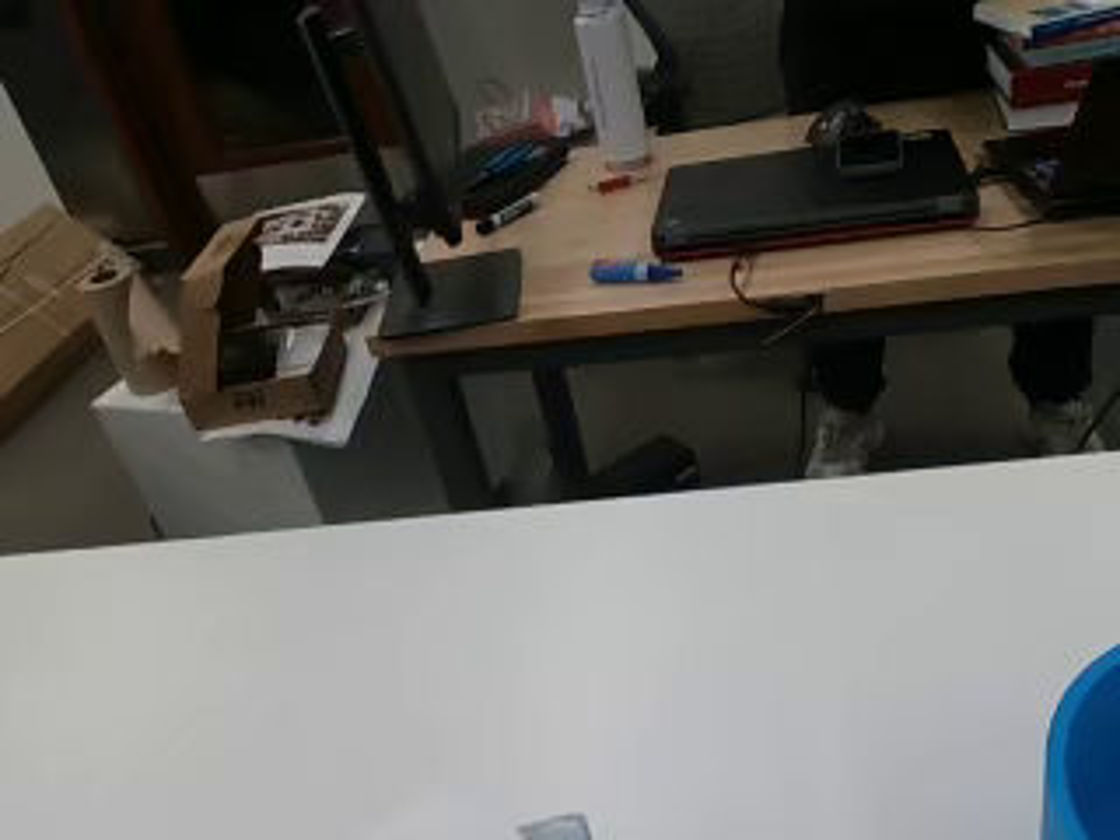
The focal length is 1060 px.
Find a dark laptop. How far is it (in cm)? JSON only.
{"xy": [778, 201], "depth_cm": 127.5}
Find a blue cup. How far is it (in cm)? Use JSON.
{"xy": [1083, 747], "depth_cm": 40.6}
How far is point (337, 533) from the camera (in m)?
0.747
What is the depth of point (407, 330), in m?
1.250
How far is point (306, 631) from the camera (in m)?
0.667
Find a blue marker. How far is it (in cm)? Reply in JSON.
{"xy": [607, 271], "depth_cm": 125.3}
